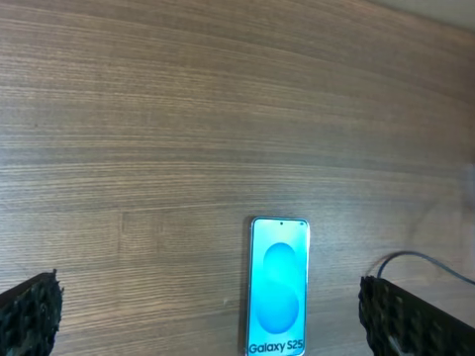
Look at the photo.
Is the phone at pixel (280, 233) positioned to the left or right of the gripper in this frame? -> right
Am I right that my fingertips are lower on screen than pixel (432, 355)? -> no
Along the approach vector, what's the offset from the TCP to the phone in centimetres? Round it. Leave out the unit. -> 21
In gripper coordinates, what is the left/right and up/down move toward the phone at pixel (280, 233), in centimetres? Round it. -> right 7 and down 13
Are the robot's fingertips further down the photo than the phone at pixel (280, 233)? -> yes
